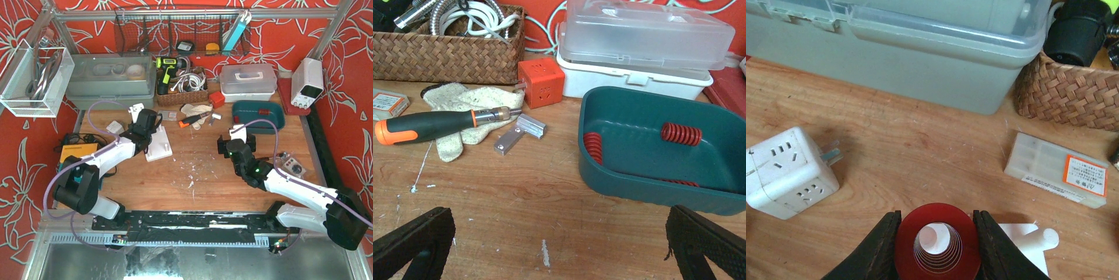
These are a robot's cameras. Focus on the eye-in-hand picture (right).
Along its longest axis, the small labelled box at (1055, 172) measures 0.097 m.
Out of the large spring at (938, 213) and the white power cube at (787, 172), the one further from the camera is the white power cube.
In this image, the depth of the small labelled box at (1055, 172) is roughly 0.229 m.
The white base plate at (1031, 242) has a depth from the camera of 0.155 m.
